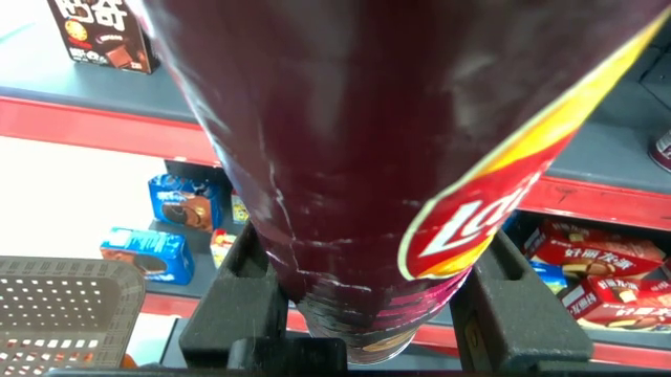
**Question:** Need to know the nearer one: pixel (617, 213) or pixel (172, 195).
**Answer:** pixel (617, 213)

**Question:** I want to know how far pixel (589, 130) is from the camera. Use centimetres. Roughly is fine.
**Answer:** 47

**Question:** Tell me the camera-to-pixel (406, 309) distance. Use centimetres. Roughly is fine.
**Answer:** 7

